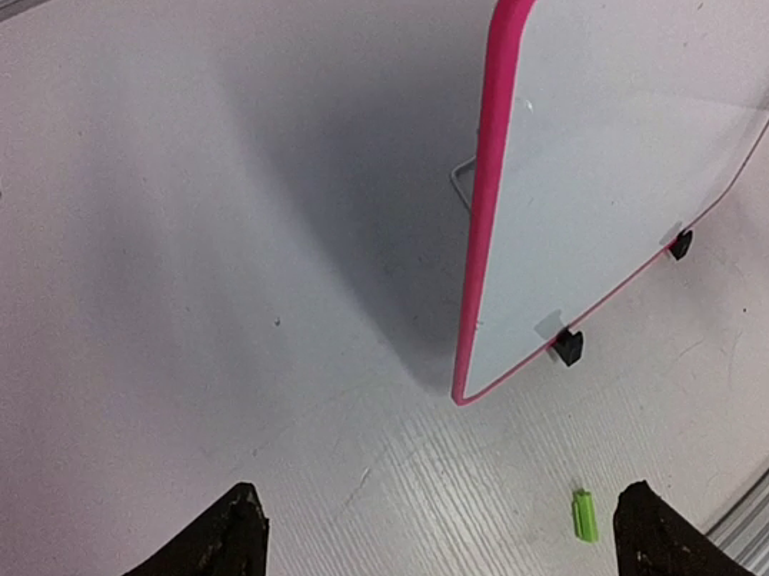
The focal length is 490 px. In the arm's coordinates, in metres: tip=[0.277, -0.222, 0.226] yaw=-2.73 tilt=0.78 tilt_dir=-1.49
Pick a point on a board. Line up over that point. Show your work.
Board: pixel (643, 115)
Going straight down, the gripper lands at: (340, 434)
Gap right in the picture: about 0.082 m
Gap up in the picture: about 0.123 m
Picture right, in the arm's axes = (cos(yaw), sin(yaw)) = (cos(-2.73), sin(-2.73)) = (-0.916, -0.400)
Picture up, in the arm's axes = (-sin(yaw), cos(yaw)) = (0.400, -0.916)
Move = gap right * picture right + gap up * picture up = 0.082 * (-0.916, -0.400) + 0.123 * (0.400, -0.916) = (-0.026, -0.145) m
Goal = tip + move = (0.277, -0.222) + (-0.026, -0.145) = (0.251, -0.367) m
Distance to move = sqrt((-0.026)^2 + (-0.145)^2) = 0.147 m
Lined up before the move (within 0.02 m)? 0.147 >= 0.02, so no
